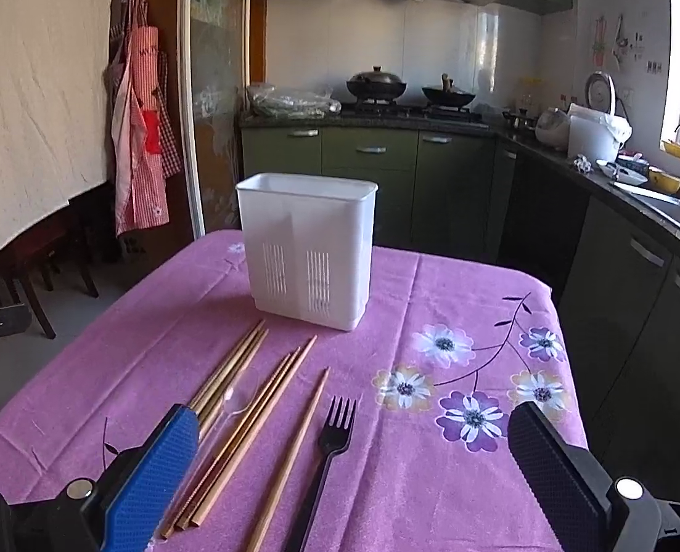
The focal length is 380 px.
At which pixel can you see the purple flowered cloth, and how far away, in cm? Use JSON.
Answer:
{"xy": [438, 503], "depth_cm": 24.3}

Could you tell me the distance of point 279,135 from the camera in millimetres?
1781

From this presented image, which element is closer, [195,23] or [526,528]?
[526,528]

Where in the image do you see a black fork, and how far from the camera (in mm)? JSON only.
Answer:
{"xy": [318, 478], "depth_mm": 263}

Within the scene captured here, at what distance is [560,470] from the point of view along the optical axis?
0.238ft

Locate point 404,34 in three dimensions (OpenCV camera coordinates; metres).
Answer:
(0.373, -1.469, 1.937)

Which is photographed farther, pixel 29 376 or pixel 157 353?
pixel 29 376

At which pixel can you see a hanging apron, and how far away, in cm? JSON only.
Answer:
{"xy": [142, 133], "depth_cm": 115.2}

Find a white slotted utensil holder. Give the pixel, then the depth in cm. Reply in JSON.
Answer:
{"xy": [310, 247], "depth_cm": 38.8}

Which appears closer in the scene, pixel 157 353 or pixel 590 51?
pixel 157 353

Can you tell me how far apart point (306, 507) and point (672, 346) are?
81.4cm

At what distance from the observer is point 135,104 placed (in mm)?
1110

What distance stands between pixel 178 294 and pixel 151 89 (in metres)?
1.04

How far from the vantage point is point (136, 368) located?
14.42 inches

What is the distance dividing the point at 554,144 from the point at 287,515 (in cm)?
161.9

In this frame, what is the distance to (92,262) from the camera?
210.9cm

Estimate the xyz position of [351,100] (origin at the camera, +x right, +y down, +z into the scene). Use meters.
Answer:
(0.062, -1.060, 2.115)

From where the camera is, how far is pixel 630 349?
2.397ft

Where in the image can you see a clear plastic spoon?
[235,401]

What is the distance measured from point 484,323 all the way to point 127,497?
1.439ft

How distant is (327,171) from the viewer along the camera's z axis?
1.87 meters

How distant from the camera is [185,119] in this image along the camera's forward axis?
1.20 metres
